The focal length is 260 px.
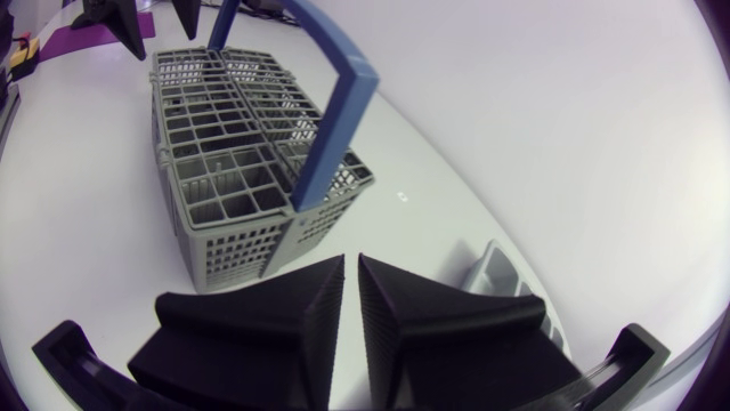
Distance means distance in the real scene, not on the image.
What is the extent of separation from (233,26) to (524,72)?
0.776 metres

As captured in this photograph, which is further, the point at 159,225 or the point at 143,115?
the point at 143,115

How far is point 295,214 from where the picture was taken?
0.493 ft

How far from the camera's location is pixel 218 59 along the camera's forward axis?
201 mm

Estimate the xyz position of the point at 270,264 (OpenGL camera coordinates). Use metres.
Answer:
(-0.067, -0.057, -0.195)

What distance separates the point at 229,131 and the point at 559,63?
62.4 centimetres

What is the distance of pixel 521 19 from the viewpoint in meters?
0.400

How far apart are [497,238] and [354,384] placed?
0.466 metres

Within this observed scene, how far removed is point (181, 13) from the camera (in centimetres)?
19.3

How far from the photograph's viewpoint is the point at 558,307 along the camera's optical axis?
49.4 centimetres

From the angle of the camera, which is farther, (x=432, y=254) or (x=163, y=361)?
(x=432, y=254)

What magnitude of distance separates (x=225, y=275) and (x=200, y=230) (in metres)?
0.075

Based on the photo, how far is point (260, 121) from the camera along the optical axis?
0.594ft

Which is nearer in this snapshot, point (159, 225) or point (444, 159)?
point (159, 225)

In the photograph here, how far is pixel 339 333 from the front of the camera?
0.229 meters

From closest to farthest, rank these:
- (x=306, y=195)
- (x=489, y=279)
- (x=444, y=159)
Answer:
(x=306, y=195) < (x=489, y=279) < (x=444, y=159)

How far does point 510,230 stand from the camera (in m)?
0.566

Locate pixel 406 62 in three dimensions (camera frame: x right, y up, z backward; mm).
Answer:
(141, 353, -632)

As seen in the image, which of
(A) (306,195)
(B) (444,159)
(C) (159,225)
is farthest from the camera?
(B) (444,159)

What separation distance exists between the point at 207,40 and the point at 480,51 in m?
0.652

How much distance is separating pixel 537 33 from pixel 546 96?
149mm

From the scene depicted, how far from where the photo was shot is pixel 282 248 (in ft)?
0.595

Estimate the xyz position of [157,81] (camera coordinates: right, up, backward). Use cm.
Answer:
(-14.0, 7.9, -13.3)
